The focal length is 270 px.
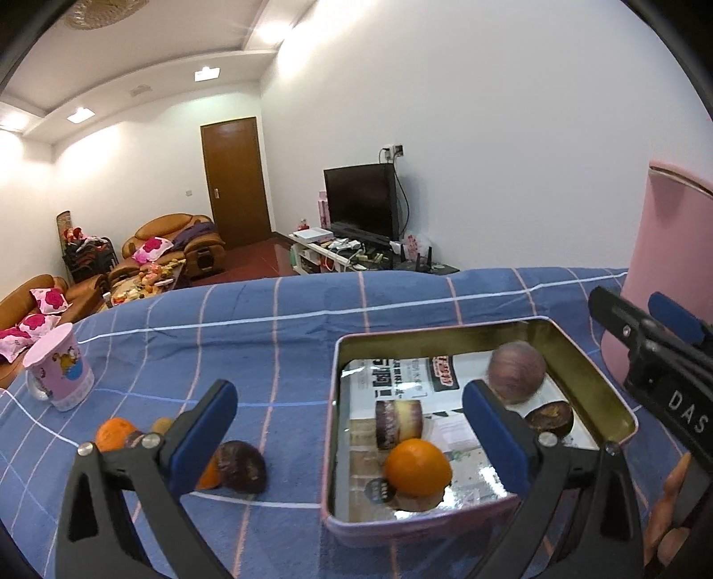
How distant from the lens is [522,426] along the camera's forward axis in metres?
0.069

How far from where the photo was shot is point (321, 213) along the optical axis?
7.523ft

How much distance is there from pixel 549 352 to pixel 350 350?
0.625 feet

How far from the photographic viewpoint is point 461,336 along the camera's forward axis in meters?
0.219

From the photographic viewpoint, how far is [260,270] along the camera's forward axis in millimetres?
3023

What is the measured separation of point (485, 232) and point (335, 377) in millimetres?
1195

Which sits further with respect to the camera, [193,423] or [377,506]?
[377,506]

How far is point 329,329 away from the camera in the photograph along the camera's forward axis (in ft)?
0.841

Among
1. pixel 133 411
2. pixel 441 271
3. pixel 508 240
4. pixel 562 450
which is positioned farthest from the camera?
pixel 441 271

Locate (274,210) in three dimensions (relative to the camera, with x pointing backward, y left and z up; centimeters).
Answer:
(-401.5, 116.2, 147.4)

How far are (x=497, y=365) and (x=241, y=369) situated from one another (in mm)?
227

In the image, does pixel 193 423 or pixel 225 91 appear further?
pixel 225 91

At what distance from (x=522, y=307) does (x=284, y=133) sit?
347.7 cm

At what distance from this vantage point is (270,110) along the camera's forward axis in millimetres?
3023

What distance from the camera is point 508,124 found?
79.1 centimetres

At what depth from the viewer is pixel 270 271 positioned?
2.968 m

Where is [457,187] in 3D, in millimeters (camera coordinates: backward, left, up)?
(-1160, -529, 568)

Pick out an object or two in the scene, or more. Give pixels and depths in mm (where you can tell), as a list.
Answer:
- orange (418, 468): 127 mm
- dark wrinkled fruit (241, 466): 136 mm
- blue checked cloth (276, 339): 257 mm
- round purple fruit (517, 372): 162 mm
- pink cartoon cup (60, 372)
- open rectangular tin (332, 401): 158 mm
